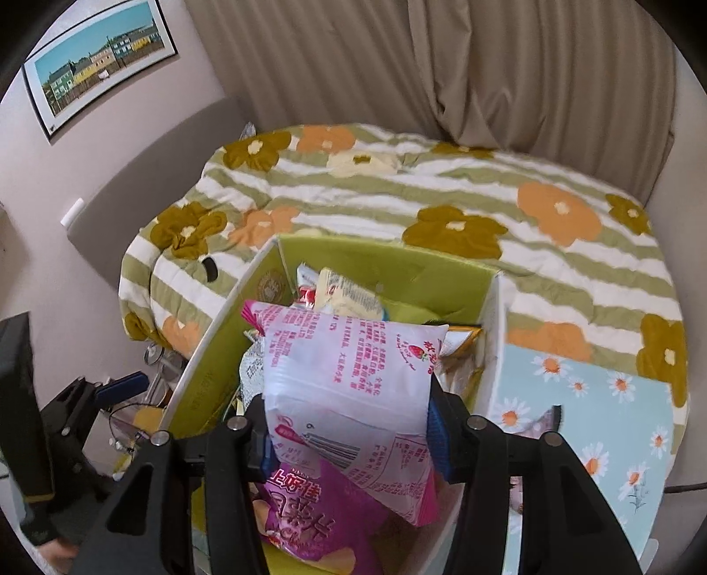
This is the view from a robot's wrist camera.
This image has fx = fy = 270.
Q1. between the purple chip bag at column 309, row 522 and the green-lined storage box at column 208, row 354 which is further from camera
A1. green-lined storage box

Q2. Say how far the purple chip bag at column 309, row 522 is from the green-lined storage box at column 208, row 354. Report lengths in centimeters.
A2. 18.8

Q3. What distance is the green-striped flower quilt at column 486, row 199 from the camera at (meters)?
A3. 0.689

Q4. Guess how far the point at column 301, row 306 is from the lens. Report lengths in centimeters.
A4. 27.8

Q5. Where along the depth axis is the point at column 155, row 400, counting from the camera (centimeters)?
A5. 104.3

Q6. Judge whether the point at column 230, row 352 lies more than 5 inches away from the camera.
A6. Yes

